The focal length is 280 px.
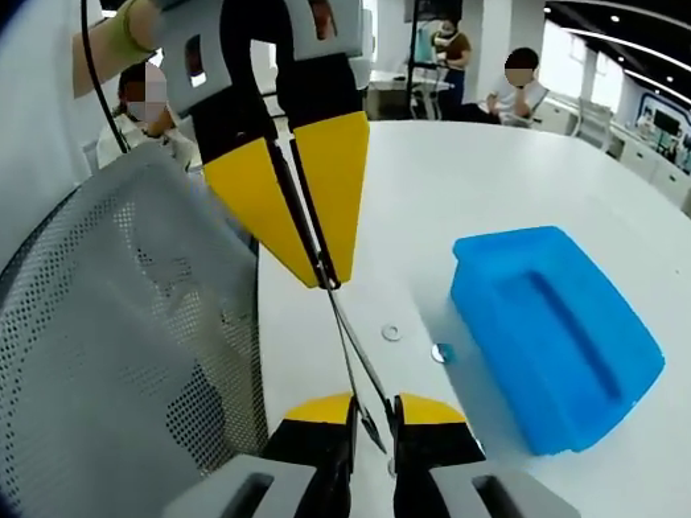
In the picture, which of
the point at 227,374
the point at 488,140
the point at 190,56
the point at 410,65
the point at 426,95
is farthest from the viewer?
the point at 426,95

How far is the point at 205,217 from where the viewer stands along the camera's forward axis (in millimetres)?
228

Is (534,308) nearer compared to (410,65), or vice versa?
(534,308)

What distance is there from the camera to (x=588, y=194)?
36.9cm

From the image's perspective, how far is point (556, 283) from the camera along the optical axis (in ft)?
0.660

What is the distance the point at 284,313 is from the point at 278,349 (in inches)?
1.30

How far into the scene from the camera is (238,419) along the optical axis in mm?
166

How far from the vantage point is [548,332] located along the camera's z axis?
17.6 centimetres

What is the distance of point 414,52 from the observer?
1.422m

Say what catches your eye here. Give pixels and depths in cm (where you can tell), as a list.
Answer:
- tweezers (332, 304)
- blue container (555, 332): 17.5 cm

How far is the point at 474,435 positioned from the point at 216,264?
237 millimetres

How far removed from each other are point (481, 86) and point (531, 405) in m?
4.195

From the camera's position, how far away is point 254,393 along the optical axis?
7.38 inches

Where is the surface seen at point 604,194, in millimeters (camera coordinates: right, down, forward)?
(523, -133, 374)

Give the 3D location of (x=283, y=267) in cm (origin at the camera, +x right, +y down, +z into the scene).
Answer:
(-5.8, 0.8, 25.8)

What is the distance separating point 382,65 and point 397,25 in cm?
70.4

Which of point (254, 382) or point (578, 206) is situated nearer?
point (254, 382)

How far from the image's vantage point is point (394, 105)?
2.348 m
